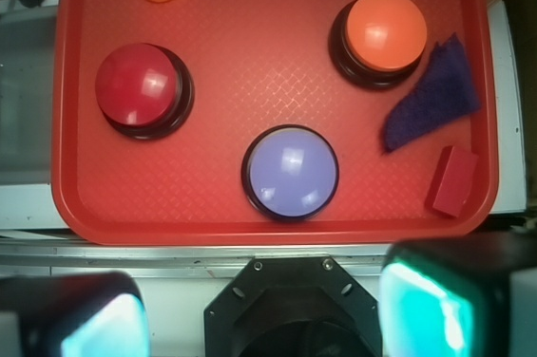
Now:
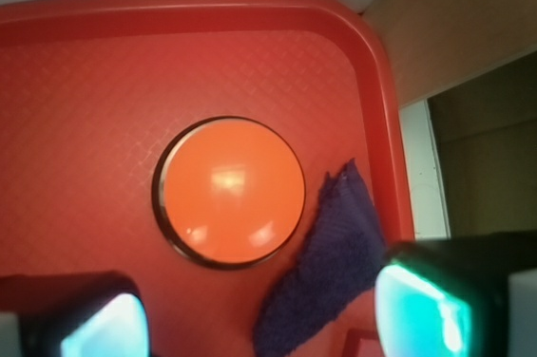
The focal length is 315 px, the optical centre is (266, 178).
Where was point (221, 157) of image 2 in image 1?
[380, 9]
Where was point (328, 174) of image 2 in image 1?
[437, 43]
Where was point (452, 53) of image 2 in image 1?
out of view
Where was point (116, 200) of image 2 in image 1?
[306, 41]
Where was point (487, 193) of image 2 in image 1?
out of view
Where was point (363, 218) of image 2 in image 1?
[460, 66]
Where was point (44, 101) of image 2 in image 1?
out of view
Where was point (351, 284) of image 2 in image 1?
[449, 108]
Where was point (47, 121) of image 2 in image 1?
out of view
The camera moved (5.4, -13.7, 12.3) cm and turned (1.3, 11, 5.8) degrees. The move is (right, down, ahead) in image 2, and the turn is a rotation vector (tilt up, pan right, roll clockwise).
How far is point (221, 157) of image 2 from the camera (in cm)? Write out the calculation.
Same point in image 1: (380, 9)
Lens distortion: too large to triangulate
Depth: about 15.9 cm
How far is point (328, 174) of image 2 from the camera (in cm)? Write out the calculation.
Same point in image 1: (437, 43)
Lens distortion: too large to triangulate
Depth: about 20.4 cm
